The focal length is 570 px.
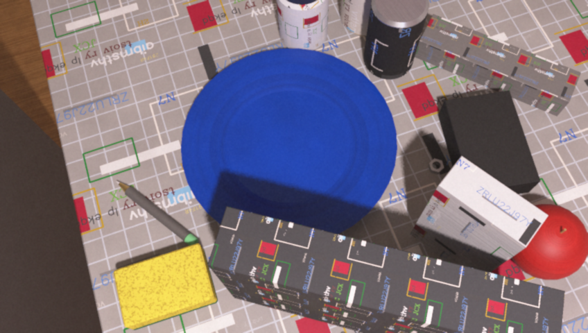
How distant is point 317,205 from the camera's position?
682mm

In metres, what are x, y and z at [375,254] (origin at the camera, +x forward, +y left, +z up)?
(0.484, -0.069, -0.075)

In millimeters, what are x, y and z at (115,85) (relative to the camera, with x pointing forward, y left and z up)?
(762, 239, 108)

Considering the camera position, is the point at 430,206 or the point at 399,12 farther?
the point at 399,12

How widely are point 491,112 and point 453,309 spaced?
11.98 inches

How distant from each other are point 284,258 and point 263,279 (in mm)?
25

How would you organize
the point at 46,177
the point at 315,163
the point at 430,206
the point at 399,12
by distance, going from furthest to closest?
1. the point at 46,177
2. the point at 315,163
3. the point at 399,12
4. the point at 430,206

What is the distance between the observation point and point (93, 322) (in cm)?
120.9

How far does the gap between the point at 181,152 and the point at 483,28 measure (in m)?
0.44

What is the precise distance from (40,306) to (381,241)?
634 millimetres

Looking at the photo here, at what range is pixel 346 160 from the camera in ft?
2.32

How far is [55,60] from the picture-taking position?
30.71 inches

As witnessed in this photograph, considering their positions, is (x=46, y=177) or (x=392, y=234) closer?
(x=392, y=234)

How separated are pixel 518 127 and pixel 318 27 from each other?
27.4 centimetres

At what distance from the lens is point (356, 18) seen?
2.442ft

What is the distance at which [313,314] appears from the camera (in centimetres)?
60.1

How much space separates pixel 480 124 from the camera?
67.8 centimetres

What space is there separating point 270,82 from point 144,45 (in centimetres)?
18.8

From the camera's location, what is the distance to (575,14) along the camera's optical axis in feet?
2.56

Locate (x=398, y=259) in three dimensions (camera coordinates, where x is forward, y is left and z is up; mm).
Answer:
(482, -89, -79)

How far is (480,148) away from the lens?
0.67m

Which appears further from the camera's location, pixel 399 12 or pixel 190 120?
pixel 190 120

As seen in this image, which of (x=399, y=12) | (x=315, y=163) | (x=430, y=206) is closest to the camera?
(x=430, y=206)
